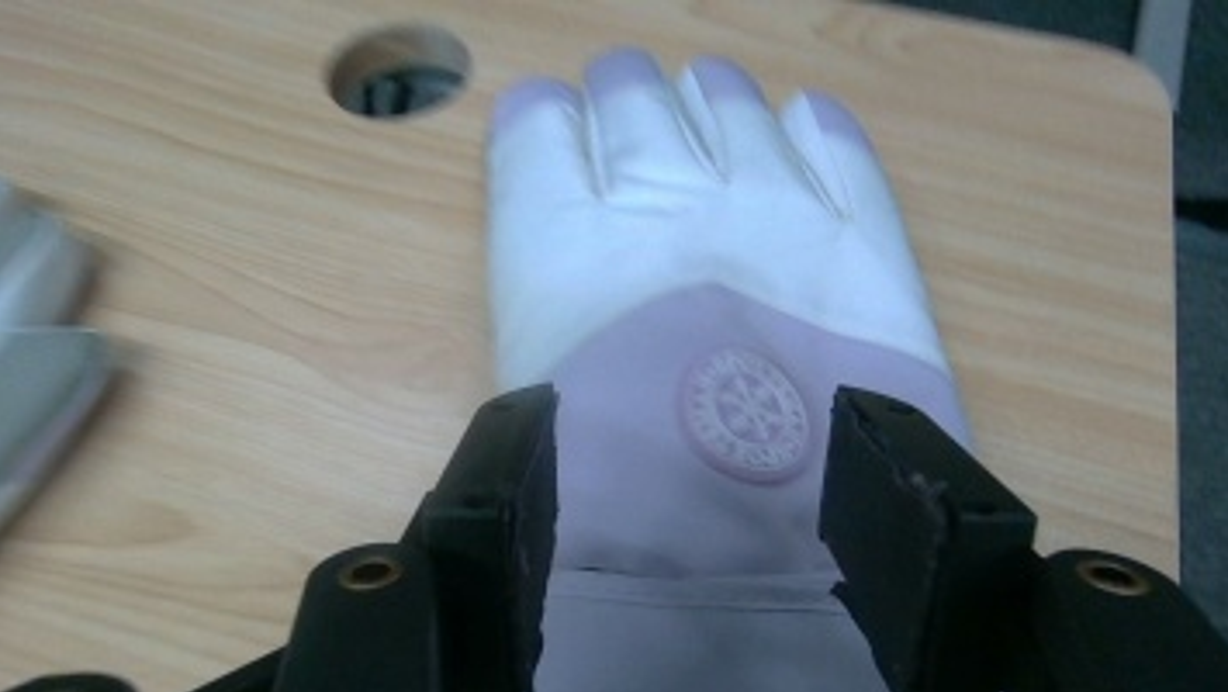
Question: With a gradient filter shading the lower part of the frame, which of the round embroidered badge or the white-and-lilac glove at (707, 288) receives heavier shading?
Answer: The round embroidered badge

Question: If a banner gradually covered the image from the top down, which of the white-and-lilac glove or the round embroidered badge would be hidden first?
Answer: The white-and-lilac glove

